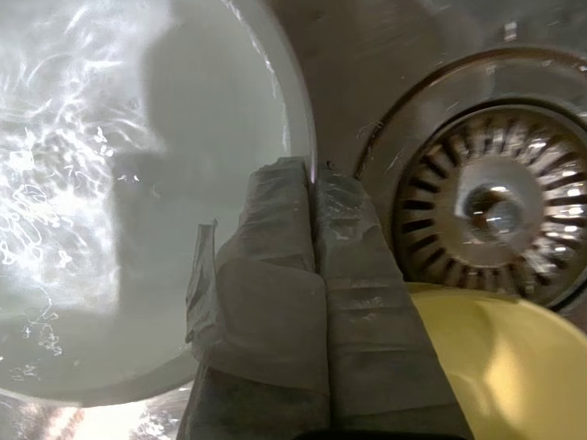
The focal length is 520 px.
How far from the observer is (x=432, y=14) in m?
0.181

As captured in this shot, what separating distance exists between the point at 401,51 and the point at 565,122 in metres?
0.067

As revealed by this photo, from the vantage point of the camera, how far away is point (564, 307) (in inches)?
8.24

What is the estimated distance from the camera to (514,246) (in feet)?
0.680

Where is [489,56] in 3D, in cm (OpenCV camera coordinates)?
(6.9, -5.8, 18.7)

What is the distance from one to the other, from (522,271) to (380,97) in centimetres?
8.9

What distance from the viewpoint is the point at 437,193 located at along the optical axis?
200mm

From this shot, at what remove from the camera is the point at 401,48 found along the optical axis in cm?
18.2

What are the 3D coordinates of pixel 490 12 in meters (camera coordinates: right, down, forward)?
(0.068, -0.072, 0.183)

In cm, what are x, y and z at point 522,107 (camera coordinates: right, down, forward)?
(8.2, -4.1, 19.3)

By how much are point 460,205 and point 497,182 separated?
1.6 centimetres

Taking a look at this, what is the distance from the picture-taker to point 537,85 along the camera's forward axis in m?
0.191

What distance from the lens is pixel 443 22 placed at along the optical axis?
0.182 meters

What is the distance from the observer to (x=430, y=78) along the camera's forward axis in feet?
0.610

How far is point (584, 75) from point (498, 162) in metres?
0.042

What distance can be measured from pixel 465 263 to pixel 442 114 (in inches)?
2.36

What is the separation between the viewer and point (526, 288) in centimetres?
20.9

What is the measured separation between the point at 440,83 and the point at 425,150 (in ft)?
0.079
